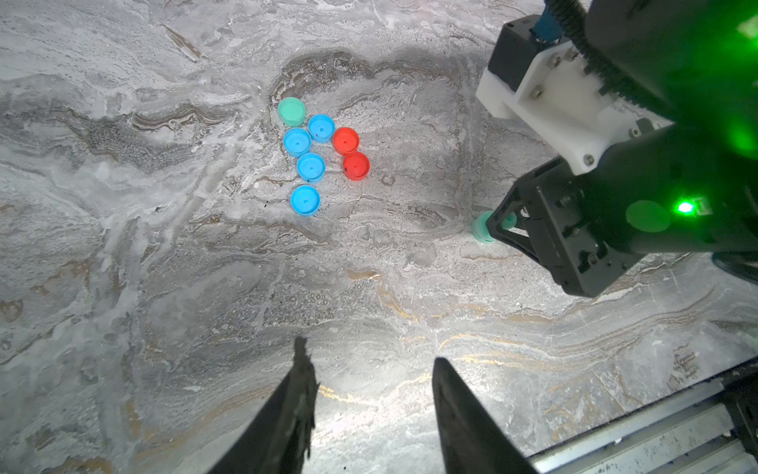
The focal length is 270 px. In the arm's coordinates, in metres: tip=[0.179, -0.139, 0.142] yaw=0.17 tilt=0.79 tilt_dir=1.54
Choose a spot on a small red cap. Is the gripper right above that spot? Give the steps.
Small red cap: at (356, 165)
Where the gripper would land: (342, 338)
Offset right in the picture ~ 0.009 m
Offset up in the picture ~ 0.147 m
Picture right, in the arm's axes = (cos(yaw), sin(yaw)) = (cos(0.17), sin(0.17)) = (0.986, 0.169)
Picture up, in the arm's axes = (-sin(yaw), cos(yaw)) = (-0.169, 0.986)
Move = offset right * picture right + offset up * picture up = 0.009 * (0.986, 0.169) + 0.147 * (-0.169, 0.986) = (-0.016, 0.146) m
New position = tip + move = (0.179, -0.139) + (-0.016, 0.146) = (0.163, 0.007) m
Length of the move = sqrt((-0.016)**2 + 0.146**2) = 0.147 m
Lined up (within 0.02 m)? 0.147 >= 0.02, so no
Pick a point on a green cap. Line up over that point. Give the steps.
Green cap: at (290, 106)
Where the gripper would land: (342, 338)
Offset right in the picture ~ -0.058 m
Offset up in the picture ~ 0.201 m
Picture right, in the arm's axes = (cos(yaw), sin(yaw)) = (cos(0.17), sin(0.17)) = (0.986, 0.169)
Picture up, in the arm's axes = (-sin(yaw), cos(yaw)) = (-0.169, 0.986)
Move = offset right * picture right + offset up * picture up = -0.058 * (0.986, 0.169) + 0.201 * (-0.169, 0.986) = (-0.091, 0.188) m
New position = tip + move = (0.179, -0.139) + (-0.091, 0.188) = (0.088, 0.049) m
Length of the move = sqrt((-0.091)**2 + 0.188**2) = 0.209 m
Lined up to begin with (within 0.02 m)? 0.209 >= 0.02, so no
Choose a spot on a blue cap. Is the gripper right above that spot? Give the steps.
Blue cap: at (304, 200)
Where the gripper would land: (342, 338)
Offset right in the picture ~ -0.038 m
Offset up in the picture ~ 0.110 m
Picture right, in the arm's axes = (cos(yaw), sin(yaw)) = (cos(0.17), sin(0.17)) = (0.986, 0.169)
Picture up, in the arm's axes = (-sin(yaw), cos(yaw)) = (-0.169, 0.986)
Move = offset right * picture right + offset up * picture up = -0.038 * (0.986, 0.169) + 0.110 * (-0.169, 0.986) = (-0.056, 0.102) m
New position = tip + move = (0.179, -0.139) + (-0.056, 0.102) = (0.123, -0.037) m
Length of the move = sqrt((-0.056)**2 + 0.102**2) = 0.116 m
Lined up (within 0.02 m)? 0.116 >= 0.02, so no
